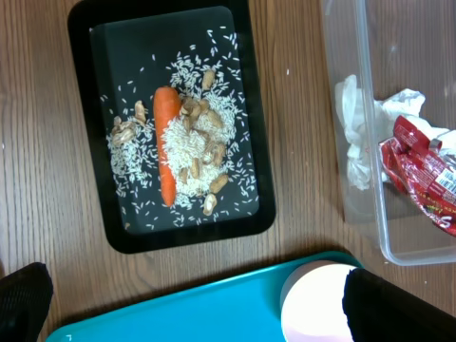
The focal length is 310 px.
Prompt: As the picture shows it, must the carrot be moved right or left so that it lines up with the unmoving gripper?
(a) left
(b) right
Response: (b)

Prompt: Would a straight-line move of 160 mm from the gripper's fingertips be too short to reach the black tray near column 114, row 47?
(a) No
(b) Yes
Response: (b)

Prompt: To line the gripper up with the teal tray near column 226, row 310 along the image's horizontal axis, should it move left or right?
(a) right
(b) left
Response: (a)

